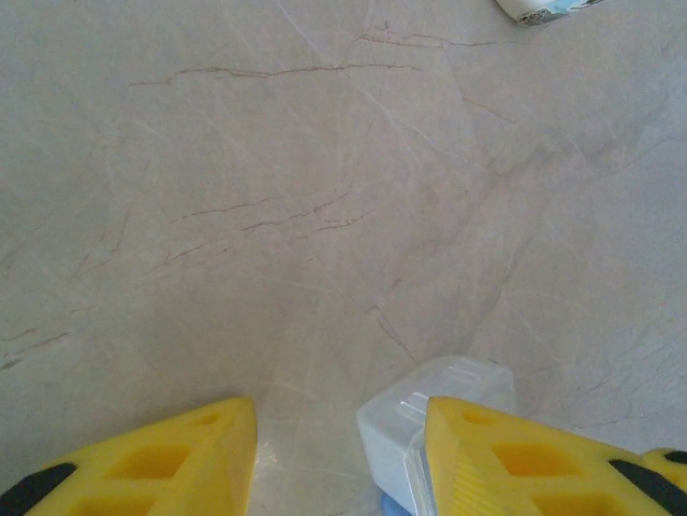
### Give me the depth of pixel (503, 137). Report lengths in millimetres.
138 mm

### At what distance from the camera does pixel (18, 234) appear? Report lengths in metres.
0.07 m

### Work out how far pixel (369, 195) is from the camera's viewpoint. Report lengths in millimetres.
108 mm

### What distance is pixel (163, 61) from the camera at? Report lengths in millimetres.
78 mm

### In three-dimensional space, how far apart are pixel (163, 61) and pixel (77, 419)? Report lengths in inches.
3 in

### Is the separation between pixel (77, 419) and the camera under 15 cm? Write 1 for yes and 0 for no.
1

